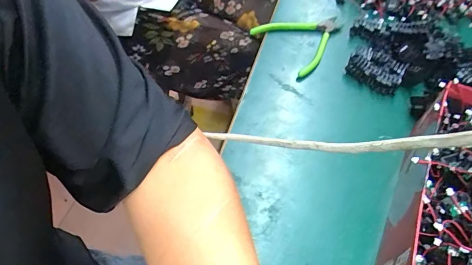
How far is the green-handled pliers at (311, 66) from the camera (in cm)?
56.0
